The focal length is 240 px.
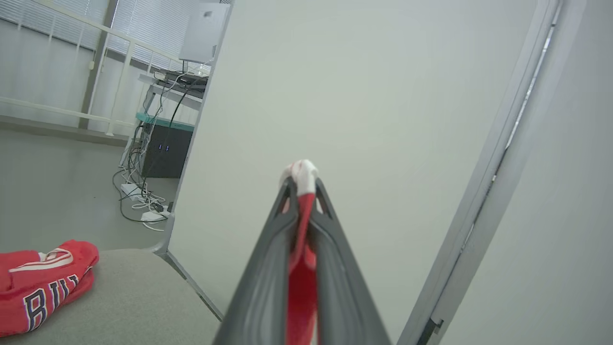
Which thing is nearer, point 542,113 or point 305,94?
point 542,113

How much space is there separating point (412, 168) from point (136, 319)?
60.5cm

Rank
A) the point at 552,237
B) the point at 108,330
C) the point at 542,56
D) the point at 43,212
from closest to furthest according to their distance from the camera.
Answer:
the point at 108,330
the point at 552,237
the point at 542,56
the point at 43,212

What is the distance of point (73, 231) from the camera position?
1040mm

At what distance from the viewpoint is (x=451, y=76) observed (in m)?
0.509

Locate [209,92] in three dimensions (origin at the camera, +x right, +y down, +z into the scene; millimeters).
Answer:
(-418, -336, 1013)

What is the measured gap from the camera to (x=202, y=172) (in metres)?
0.983

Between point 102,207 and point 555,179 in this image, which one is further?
point 102,207

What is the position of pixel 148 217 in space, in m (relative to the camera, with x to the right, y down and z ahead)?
(-0.914, 0.278, 1.338)

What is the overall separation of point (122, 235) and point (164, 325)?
999mm

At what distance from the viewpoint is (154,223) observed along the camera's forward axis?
1307mm

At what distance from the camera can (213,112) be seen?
0.986 meters

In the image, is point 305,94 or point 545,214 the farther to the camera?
point 305,94

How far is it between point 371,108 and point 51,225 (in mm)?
1480

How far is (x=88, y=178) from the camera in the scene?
1550 mm

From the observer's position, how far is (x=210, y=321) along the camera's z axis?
0.439m

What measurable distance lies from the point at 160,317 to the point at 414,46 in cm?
77.9

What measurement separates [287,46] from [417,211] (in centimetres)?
65.6

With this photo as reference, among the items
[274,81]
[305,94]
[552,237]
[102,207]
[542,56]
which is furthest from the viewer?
[102,207]

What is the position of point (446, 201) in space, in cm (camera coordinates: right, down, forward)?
(29.8, 6.7, 49.0)

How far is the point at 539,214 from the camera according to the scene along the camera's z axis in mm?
402

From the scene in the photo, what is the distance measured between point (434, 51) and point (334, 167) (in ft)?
1.191

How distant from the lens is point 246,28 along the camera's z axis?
36.11 inches
